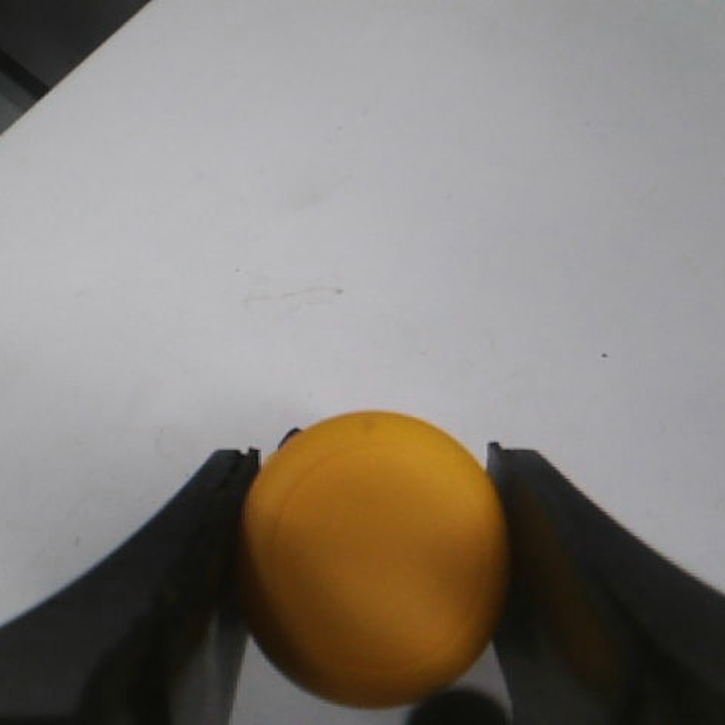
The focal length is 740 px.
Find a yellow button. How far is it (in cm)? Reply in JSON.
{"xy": [376, 558], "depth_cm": 10.0}
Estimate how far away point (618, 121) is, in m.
0.214
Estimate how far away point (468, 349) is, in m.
0.189
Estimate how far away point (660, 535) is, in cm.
18.3
